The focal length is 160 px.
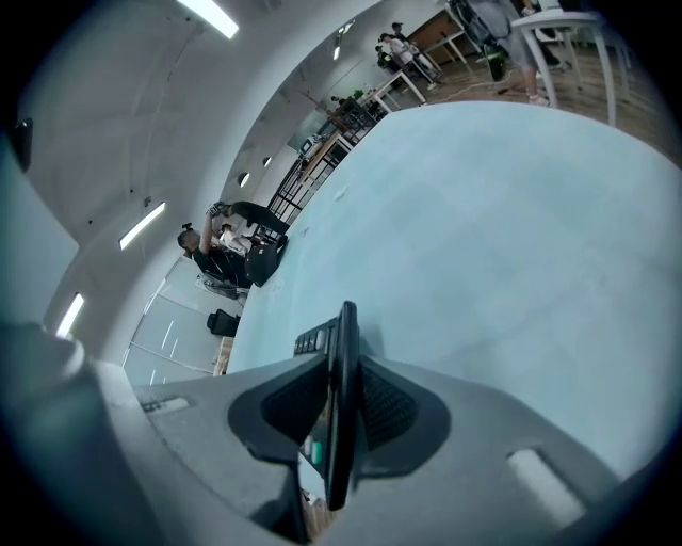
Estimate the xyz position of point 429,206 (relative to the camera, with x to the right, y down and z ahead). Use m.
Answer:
(0.084, -0.066, 0.139)

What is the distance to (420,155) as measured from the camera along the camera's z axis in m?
0.184

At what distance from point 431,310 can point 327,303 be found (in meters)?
0.132

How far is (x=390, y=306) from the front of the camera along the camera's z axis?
0.129 meters

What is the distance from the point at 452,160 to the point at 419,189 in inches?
2.01

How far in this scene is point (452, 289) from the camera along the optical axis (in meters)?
0.095

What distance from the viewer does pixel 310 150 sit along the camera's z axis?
81.32 inches

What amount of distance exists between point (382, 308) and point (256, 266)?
21.68 inches

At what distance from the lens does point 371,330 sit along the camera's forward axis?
13.4cm

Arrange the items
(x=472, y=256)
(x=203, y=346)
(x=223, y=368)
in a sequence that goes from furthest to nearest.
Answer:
(x=203, y=346) → (x=223, y=368) → (x=472, y=256)

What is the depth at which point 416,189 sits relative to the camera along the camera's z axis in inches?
6.50

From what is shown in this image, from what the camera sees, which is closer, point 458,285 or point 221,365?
point 458,285

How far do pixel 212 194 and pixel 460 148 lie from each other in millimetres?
4549

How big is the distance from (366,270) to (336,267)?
0.065m

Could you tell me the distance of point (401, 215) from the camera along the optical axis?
167mm

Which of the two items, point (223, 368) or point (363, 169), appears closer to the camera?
point (363, 169)

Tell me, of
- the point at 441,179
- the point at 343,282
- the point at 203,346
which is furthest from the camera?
the point at 203,346

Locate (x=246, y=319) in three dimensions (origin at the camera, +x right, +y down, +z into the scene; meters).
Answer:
(-0.446, 0.210, 0.661)

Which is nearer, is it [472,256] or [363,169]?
[472,256]

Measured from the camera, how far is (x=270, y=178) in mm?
6504

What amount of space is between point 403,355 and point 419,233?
4.14 inches

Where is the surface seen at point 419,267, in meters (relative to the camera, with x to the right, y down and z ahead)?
(0.062, -0.005, 0.125)

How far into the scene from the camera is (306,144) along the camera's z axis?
2.023m
